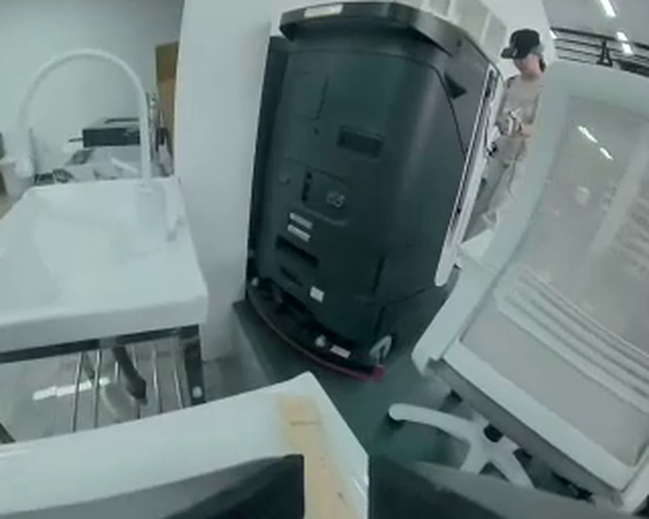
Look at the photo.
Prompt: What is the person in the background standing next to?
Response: The person is standing beyond the large dark machine, to the right of it in the picture.

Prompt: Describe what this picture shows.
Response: A tilted indoor view shows a white sink with a curved faucet on the left, a big dark machine in the middle, a white mesh-backed chair on the right and a person in a black cap in the background.

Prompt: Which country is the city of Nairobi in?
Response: Nairobi is in Kenya.

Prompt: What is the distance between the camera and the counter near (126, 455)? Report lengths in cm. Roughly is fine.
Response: 21

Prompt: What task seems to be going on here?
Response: No clear task can be made out, as the gripper isn't holding anything that can be seen.

